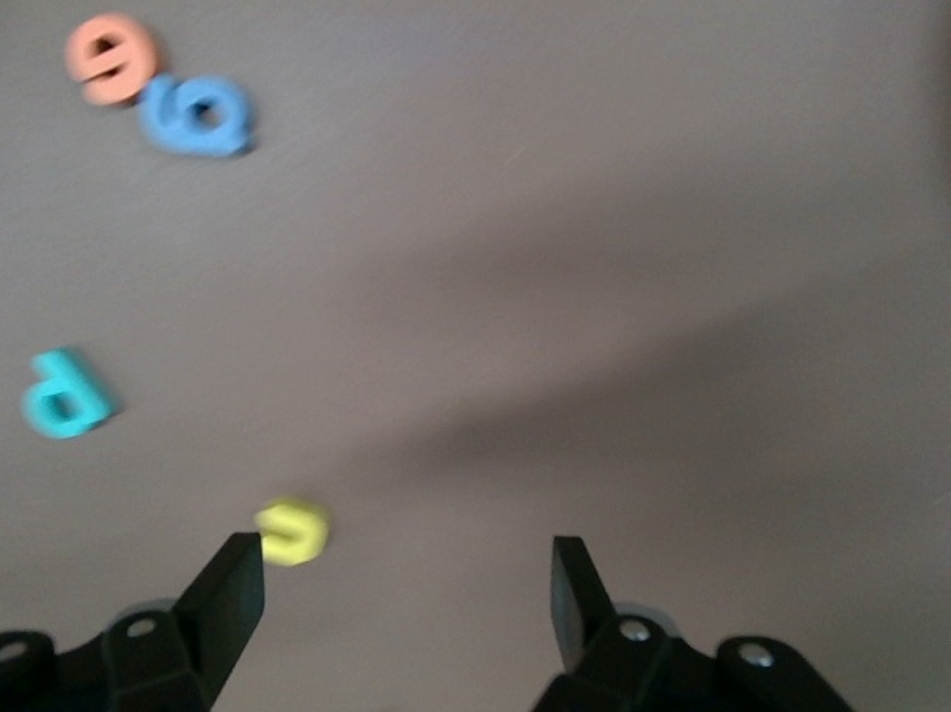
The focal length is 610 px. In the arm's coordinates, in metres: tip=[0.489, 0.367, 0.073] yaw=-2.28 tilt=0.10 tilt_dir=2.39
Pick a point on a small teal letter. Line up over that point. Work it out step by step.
Small teal letter: pixel (68, 401)
Where the gripper would land: (423, 445)
Error right in the image ≈ -0.136 m
Error up in the image ≈ 0.022 m
Image right, in the arm's axes = (cos(yaw), sin(yaw)) = (cos(-2.28), sin(-2.28)) = (-0.651, -0.759)
Image up, in the arm's axes = (-sin(yaw), cos(yaw)) = (0.759, -0.651)
Move = error right * image right + error up * image up = -0.136 * (-0.651, -0.759) + 0.022 * (0.759, -0.651) = (0.105, 0.089) m
New position = tip + move = (0.489, 0.367) + (0.105, 0.089) = (0.594, 0.456) m
Distance to move = sqrt(0.105^2 + 0.089^2) = 0.138 m
Lined up before moving (within 0.02 m)? 0.138 >= 0.02, so no
